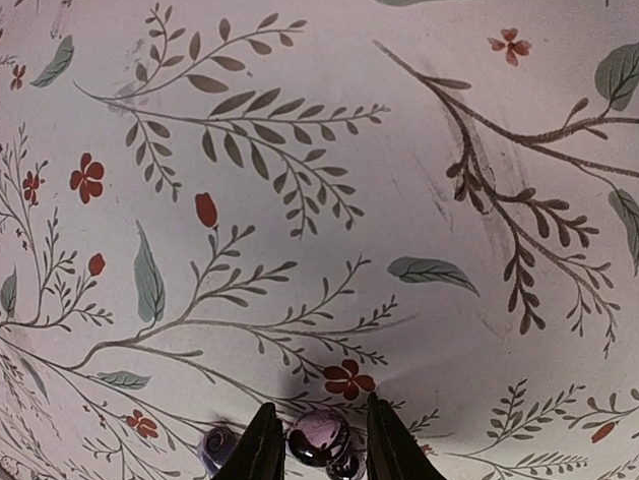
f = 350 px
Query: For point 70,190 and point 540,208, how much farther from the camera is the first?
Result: 2.1 cm
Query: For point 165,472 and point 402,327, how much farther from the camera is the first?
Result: 2.9 cm
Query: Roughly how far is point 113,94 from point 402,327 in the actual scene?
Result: 11.2 cm
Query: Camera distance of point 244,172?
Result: 8.8 cm
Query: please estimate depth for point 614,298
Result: 7.7 cm
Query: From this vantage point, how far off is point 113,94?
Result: 9.0 cm
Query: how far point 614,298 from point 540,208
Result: 4.0 cm
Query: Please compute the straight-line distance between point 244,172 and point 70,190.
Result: 6.8 cm
